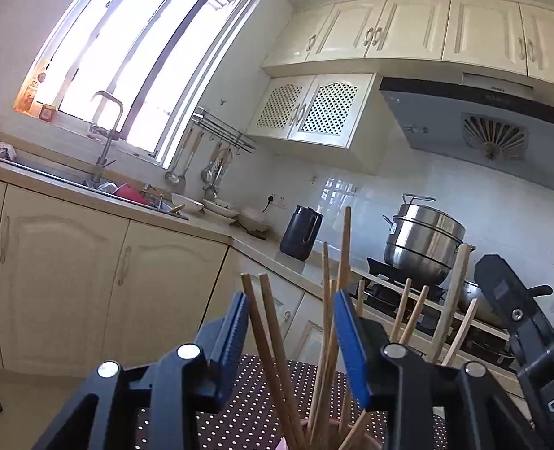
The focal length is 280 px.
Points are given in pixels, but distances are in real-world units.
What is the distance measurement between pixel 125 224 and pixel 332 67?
128.9 cm

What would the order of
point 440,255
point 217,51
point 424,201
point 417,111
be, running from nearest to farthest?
point 440,255 → point 417,111 → point 424,201 → point 217,51

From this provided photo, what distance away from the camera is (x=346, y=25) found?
126.9 cm

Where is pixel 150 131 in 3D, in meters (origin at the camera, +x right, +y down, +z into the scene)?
(-0.716, -0.528, 1.381)

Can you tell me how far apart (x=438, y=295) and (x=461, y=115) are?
70.0 cm

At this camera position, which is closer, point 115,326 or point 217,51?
point 115,326

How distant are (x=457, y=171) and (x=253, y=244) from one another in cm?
102.8

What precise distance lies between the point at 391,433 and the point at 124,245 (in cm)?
96.6

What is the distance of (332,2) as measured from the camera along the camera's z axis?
1408 millimetres

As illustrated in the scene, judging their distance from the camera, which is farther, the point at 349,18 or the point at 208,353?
the point at 349,18

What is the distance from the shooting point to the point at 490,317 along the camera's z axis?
25.63 inches

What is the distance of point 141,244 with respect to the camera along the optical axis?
886mm

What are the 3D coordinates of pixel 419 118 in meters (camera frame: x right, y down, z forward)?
(0.614, -0.469, 1.022)

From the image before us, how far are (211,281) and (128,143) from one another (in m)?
0.86

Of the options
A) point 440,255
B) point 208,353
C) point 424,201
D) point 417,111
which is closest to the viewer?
point 208,353

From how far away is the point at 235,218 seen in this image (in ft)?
5.24

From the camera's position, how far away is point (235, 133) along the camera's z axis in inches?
65.87

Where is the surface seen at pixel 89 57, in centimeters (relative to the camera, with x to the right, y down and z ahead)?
(-97.9, -86.9, 98.4)

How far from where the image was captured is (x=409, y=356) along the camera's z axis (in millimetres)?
73

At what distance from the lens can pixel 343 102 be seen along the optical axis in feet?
4.16

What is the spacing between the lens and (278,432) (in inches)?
11.35

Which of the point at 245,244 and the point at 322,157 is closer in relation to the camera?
the point at 245,244

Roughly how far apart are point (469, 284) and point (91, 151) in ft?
5.61
